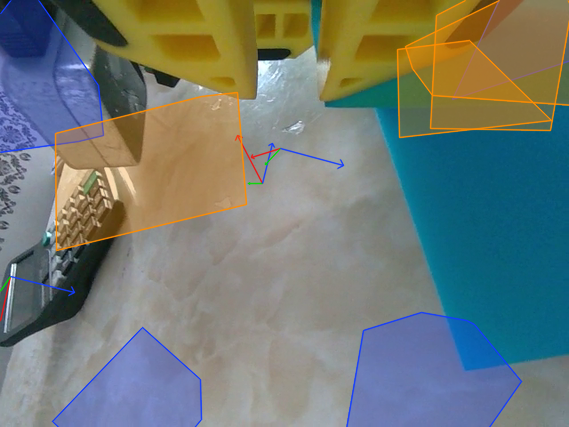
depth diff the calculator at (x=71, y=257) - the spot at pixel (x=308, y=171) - 5.3 inches
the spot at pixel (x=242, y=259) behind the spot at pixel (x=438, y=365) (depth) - 2.6 inches
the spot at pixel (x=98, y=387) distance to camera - 8.7 inches
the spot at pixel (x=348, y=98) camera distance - 3.4 inches
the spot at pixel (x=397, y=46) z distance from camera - 2.8 inches
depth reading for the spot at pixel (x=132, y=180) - 11.2 inches
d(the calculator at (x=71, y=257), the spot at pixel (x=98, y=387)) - 4.1 inches
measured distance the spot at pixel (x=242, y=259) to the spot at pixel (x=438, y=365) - 3.5 inches
